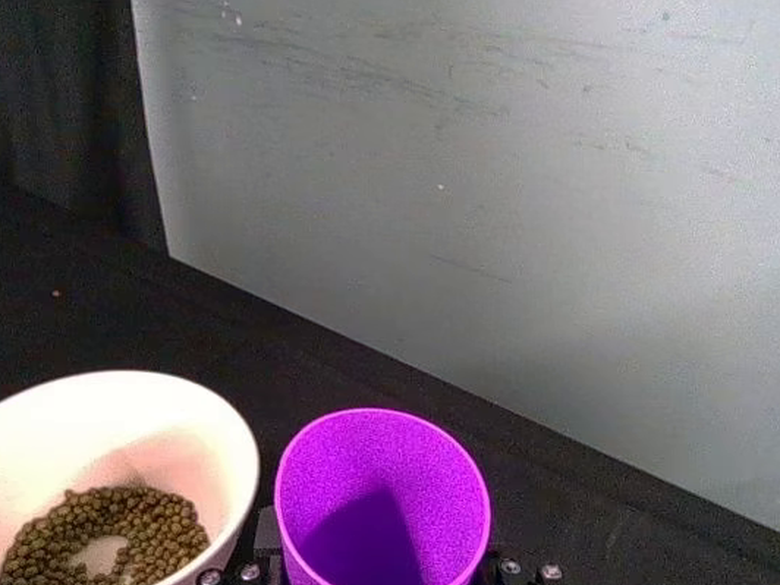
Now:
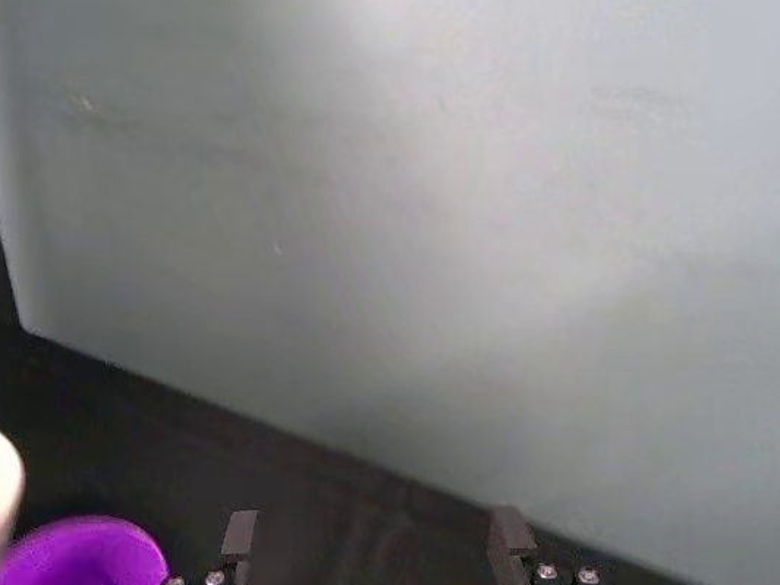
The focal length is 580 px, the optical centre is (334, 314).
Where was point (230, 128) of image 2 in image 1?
[400, 49]
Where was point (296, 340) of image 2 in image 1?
[453, 284]
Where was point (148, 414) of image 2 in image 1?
[337, 370]
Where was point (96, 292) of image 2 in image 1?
[241, 222]
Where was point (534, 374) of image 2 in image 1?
[735, 341]
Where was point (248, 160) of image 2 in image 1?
[417, 86]
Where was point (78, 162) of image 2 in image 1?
[229, 86]
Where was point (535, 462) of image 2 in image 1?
[719, 436]
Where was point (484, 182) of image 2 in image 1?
[709, 116]
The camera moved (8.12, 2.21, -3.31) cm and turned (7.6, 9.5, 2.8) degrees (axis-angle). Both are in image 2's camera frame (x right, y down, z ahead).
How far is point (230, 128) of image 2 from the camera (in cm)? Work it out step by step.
Match in image 1: (400, 49)
Lens distortion: small
With the camera's turn undone = (400, 49) rotated by (-7.6, -9.5, -2.8) degrees = (292, 138)
Parallax in x = 292 - 230 = 62 px
Pixels from centre = 292 - 334 = -42 px
Depth = (focal length * move right - pixels from centre * move ahead) / parallax = (580 * 8.12 - (-42) * (-3.31)) / 62 = (4709.6 - 139.02) / 62 = 4570.58 / 62 = 73.7 cm
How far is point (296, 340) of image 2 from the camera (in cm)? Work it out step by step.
Match in image 1: (453, 284)
Lens distortion: small
With the camera's turn undone = (453, 284) rotated by (-7.6, -9.5, -2.8) degrees = (356, 358)
Parallax in x = 356 - 296 = 60 px
Pixels from centre = 356 - 334 = 22 px
Depth = (focal length * move right - pixels from centre * move ahead) / parallax = (580 * 8.12 - 22 * (-3.31)) / 60 = (4709.6 - (-72.82)) / 60 = 4782.42 / 60 = 79.7 cm
